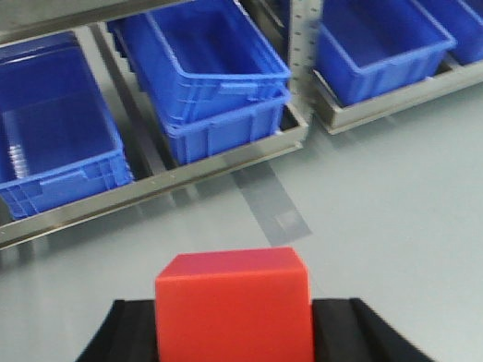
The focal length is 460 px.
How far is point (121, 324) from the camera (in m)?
0.115
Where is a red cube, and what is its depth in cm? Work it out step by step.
Position in the image: (234, 308)
Opposite edges: (158, 342), (312, 333)
Span in the image = sqrt((312 - 158)**2 + (342 - 333)**2) = 154 px
Real span ~ 3.7 cm
Depth = focal length * real span / span in the image = 460 * 3.7 / 154 = 11.1 cm
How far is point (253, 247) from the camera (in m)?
1.314
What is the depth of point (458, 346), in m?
1.095
